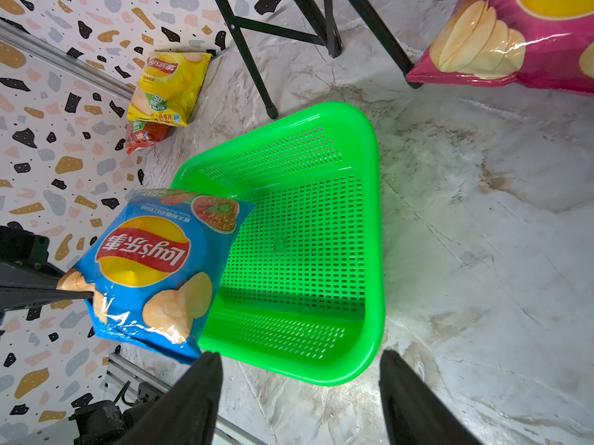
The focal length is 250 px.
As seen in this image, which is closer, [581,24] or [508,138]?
[581,24]

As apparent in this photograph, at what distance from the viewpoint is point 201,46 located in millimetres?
627

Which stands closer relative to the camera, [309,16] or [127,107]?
[309,16]

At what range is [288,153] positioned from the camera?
34.6 centimetres

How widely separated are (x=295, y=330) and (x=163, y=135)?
1.981ft

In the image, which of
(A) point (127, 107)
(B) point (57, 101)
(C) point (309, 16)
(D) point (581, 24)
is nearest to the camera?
(D) point (581, 24)

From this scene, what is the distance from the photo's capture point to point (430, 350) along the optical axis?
263 millimetres

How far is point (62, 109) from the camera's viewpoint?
0.665 metres

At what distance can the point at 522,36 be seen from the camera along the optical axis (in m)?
0.200

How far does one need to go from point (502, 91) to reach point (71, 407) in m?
1.066

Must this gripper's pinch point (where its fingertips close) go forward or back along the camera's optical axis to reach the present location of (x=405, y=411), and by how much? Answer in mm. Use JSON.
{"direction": "back", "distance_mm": 22}

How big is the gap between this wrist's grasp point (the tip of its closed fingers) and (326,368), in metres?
0.157

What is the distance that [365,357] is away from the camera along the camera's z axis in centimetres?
21.0

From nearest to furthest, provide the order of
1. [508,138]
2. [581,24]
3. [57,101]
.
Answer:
[581,24], [508,138], [57,101]

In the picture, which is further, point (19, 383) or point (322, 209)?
point (19, 383)

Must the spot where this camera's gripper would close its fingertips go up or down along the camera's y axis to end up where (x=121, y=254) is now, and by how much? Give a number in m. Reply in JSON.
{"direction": "up", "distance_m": 0.022}

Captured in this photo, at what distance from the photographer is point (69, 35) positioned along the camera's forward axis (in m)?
0.606

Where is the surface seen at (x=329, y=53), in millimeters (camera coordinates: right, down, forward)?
(50, -241, 379)

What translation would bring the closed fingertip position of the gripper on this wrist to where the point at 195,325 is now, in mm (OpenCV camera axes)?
(-96, 39, 138)

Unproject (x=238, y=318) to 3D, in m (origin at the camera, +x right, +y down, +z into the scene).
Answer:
(-0.089, 0.138, 0.385)

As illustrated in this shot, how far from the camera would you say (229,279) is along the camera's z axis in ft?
1.503

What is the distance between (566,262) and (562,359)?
0.076 meters

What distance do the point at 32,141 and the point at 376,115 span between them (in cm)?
81.0

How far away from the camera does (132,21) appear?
0.570m

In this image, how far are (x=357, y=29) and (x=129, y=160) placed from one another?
2.455 feet

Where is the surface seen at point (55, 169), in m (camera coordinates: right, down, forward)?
(-0.625, -0.129, 0.652)

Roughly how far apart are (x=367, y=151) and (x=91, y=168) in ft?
2.661
